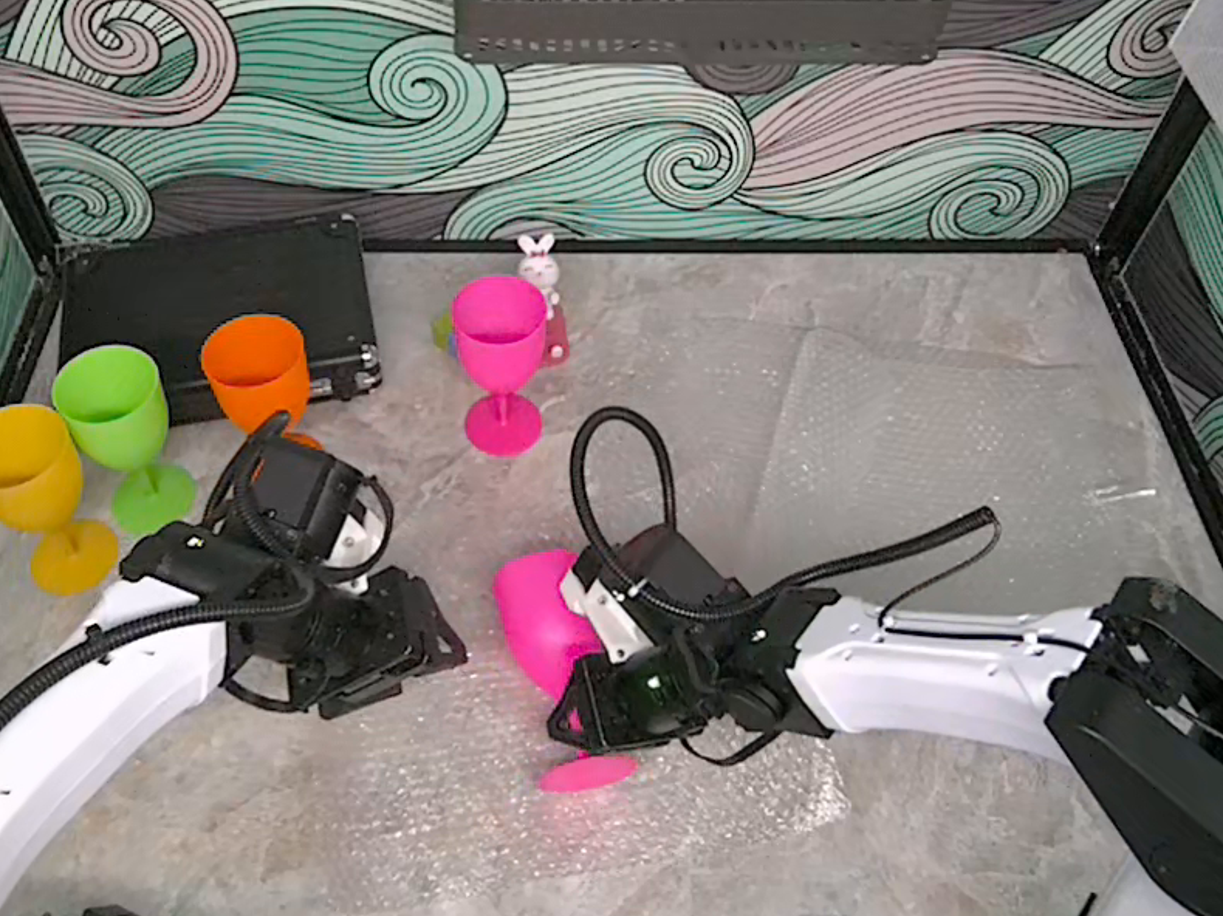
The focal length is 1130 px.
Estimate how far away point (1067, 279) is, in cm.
120.8
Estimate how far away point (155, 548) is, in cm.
60.8
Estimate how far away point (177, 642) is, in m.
0.549
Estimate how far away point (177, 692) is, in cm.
55.7
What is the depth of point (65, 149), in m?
1.190
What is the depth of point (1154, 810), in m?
0.465
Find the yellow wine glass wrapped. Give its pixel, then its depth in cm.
(20, 461), 86.1 cm
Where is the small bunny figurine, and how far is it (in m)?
(536, 262), 1.120 m
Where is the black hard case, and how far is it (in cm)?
(143, 293), 126.2 cm
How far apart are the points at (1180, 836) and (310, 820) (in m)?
0.599
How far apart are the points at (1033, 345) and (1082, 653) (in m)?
0.715
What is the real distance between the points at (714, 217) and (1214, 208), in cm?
49.1
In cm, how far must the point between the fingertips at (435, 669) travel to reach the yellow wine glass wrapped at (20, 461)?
35.5
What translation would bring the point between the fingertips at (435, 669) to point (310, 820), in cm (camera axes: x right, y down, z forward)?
-9.7, 12.2, 2.6
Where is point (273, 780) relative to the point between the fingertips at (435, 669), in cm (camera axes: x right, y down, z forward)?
-12.9, 10.0, 4.7
